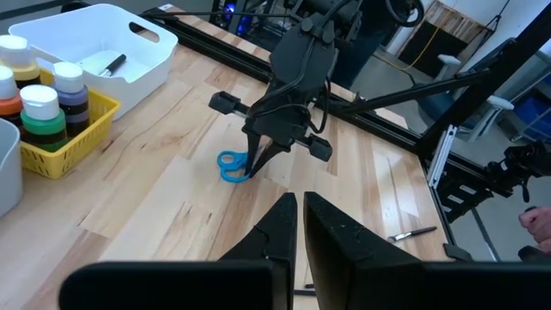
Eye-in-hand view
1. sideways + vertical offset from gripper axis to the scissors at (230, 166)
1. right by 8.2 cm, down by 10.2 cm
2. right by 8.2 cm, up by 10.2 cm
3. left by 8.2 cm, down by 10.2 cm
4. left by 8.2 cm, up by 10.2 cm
3
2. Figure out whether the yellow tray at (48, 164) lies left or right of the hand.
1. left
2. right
1
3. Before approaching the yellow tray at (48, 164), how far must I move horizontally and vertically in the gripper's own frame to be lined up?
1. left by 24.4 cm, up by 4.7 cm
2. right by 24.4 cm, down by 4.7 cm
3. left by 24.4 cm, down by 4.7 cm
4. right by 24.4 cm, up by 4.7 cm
3
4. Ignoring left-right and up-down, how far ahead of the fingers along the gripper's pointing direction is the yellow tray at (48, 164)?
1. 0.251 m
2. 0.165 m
2
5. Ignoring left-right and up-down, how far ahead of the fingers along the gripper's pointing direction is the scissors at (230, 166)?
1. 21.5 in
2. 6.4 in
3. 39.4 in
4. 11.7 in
4
